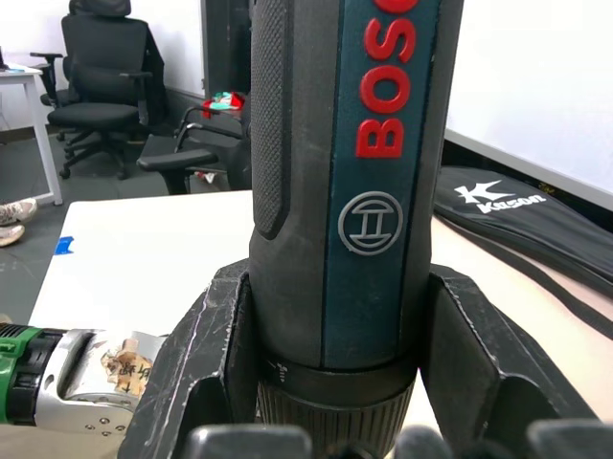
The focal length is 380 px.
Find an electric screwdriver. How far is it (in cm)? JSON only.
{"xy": [351, 76], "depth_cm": 5.7}
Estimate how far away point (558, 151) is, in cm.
75.7
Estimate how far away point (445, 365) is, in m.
0.071
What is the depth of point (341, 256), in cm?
6.5
